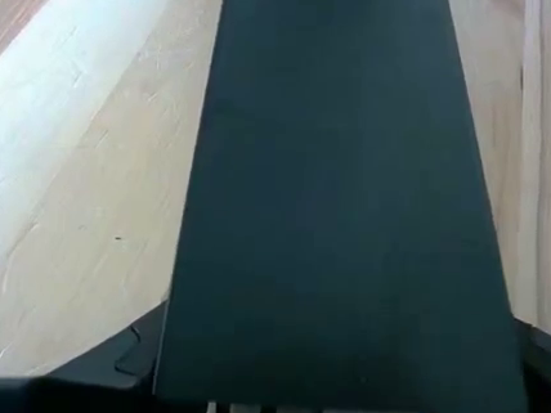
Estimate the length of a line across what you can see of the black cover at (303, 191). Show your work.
Physical size ≈ 5.3 cm
Edges: (190, 186), (487, 201)
Size in pixels = sqrt((487 - 190)^2 + (201 - 186)^2) = 297 px
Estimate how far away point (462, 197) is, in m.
0.07
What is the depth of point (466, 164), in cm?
7.8
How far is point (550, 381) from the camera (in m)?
0.06
